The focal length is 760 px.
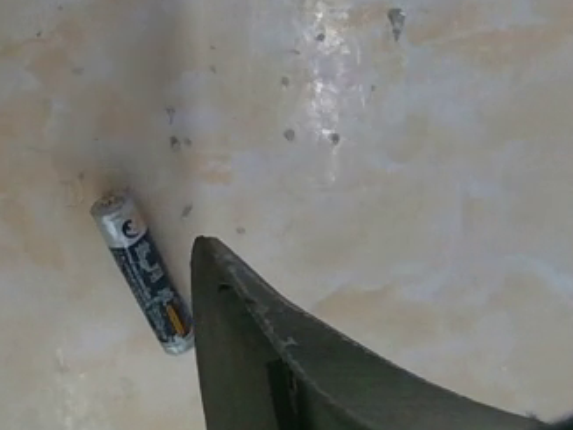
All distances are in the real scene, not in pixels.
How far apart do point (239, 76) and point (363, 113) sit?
0.028 m

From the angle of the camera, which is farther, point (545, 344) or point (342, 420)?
point (545, 344)

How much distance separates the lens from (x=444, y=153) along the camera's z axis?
0.179 m

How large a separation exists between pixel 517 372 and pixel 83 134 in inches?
5.01

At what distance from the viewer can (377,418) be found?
2.76 inches

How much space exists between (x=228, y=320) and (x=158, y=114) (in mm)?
71

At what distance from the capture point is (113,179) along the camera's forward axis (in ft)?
0.551

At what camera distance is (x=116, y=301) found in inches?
7.24

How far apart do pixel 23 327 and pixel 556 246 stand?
128 millimetres

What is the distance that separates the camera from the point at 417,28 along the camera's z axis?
164 mm

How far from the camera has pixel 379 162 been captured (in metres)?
0.178

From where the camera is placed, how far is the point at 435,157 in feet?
0.588

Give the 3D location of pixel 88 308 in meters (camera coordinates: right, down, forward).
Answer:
(-0.049, 0.023, 0.184)

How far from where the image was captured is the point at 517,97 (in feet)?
0.576

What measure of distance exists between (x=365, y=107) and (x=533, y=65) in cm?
3.5

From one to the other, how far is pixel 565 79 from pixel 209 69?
7.5 cm

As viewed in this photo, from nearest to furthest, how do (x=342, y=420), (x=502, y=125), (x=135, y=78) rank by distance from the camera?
(x=342, y=420)
(x=135, y=78)
(x=502, y=125)

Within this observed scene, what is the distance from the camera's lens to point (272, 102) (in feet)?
0.544

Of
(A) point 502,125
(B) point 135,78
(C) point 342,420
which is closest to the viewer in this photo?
(C) point 342,420

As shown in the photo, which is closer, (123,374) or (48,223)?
(48,223)

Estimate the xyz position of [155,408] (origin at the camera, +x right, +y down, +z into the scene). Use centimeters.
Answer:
(-3.5, 5.1, 20.2)

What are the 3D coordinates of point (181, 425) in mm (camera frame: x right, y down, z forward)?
(-29, 56, 207)

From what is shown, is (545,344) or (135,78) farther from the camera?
(545,344)
